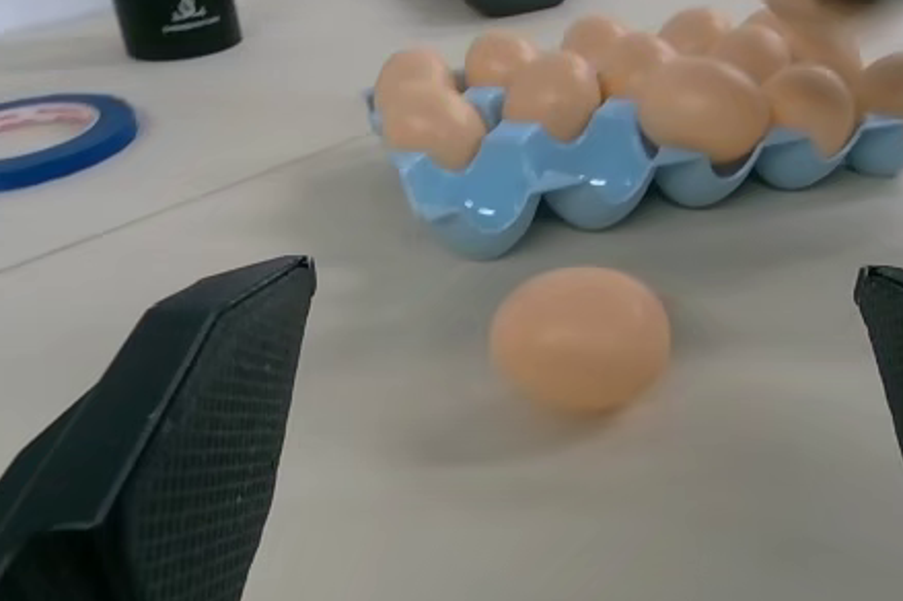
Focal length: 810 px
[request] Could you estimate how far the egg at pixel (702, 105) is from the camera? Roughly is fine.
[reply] 0.30 metres
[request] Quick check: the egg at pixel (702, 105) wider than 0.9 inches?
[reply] yes
